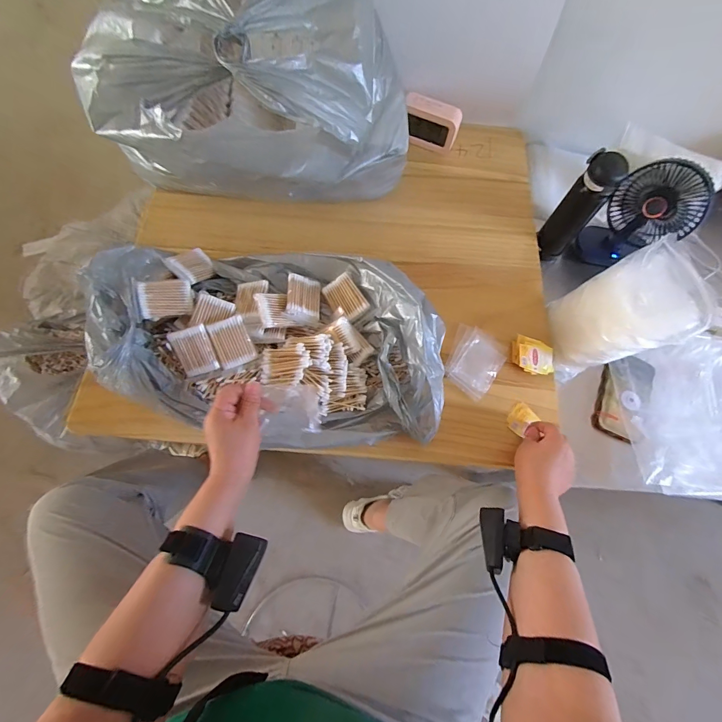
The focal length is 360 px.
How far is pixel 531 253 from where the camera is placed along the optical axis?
0.721 meters

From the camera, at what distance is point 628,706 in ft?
2.948

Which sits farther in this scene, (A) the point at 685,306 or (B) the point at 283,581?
(B) the point at 283,581

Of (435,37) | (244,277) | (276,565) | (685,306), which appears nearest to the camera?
(685,306)

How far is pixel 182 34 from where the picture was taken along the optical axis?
0.562 meters

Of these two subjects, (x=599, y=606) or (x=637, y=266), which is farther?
(x=599, y=606)

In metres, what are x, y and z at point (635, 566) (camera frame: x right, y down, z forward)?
(0.763, 0.571, 1.006)

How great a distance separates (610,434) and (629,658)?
74.5 cm

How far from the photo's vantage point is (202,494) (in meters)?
0.405

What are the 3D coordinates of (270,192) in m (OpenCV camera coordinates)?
(-0.162, -0.301, 0.645)

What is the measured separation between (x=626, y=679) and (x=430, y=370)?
1.059 m

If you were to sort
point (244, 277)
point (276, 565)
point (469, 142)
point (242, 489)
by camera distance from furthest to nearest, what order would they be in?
1. point (276, 565)
2. point (469, 142)
3. point (244, 277)
4. point (242, 489)

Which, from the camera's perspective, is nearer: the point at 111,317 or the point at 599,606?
the point at 111,317

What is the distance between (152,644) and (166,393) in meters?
0.299

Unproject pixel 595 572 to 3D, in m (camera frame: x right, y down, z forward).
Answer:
(0.660, 0.594, 1.016)

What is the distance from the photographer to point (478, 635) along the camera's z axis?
46.9 centimetres

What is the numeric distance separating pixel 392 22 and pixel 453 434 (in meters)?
0.765

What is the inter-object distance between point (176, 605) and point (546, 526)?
0.411m

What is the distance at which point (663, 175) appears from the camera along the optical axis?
66.5cm

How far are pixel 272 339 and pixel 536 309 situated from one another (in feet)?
1.589

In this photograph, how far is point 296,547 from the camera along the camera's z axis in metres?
0.937

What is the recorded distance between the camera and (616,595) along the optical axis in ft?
3.252

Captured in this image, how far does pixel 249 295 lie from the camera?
0.588 metres
